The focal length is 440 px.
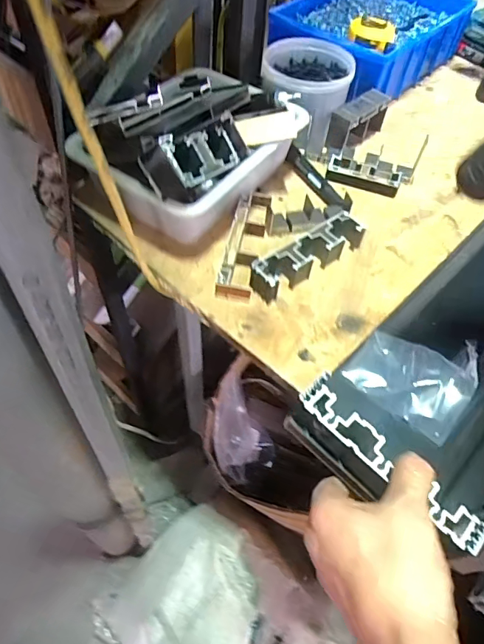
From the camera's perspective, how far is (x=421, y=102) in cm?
69.1

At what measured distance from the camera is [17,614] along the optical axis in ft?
3.42

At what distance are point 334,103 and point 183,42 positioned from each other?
0.905 feet

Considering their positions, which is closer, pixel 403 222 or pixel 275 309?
pixel 275 309

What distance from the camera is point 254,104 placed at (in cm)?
52.9

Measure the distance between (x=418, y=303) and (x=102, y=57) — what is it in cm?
43.0

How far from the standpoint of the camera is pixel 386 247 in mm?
503

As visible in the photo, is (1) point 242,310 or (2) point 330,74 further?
(2) point 330,74

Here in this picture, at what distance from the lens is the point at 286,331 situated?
428mm

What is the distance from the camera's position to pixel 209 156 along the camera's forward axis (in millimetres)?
439

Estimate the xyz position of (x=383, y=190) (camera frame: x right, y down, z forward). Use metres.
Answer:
(0.174, -0.162, 0.546)

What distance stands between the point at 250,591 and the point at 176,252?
72.9 centimetres

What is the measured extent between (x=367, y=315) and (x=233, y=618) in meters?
0.72

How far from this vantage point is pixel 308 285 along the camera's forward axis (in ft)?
1.51

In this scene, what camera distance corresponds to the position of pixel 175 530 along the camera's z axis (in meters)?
0.98

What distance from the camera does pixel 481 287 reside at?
1.542 feet

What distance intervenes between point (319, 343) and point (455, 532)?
0.610ft

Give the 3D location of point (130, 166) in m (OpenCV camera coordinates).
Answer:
(-0.109, -0.154, 0.438)

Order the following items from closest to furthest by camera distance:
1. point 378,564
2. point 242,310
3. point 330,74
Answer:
point 378,564
point 242,310
point 330,74

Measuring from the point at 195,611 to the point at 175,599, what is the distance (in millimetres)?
59

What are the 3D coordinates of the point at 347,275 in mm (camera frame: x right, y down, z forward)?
(113, -50, 475)

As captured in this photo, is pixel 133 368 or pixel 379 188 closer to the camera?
pixel 379 188

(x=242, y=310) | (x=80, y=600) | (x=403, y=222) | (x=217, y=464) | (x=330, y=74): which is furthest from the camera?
(x=80, y=600)
